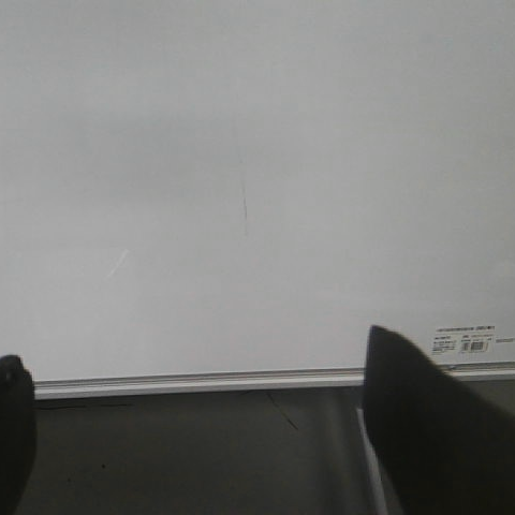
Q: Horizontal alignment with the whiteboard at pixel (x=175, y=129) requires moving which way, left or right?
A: left
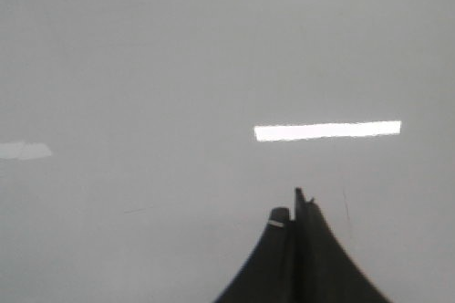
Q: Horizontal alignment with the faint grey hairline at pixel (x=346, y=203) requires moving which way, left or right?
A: right
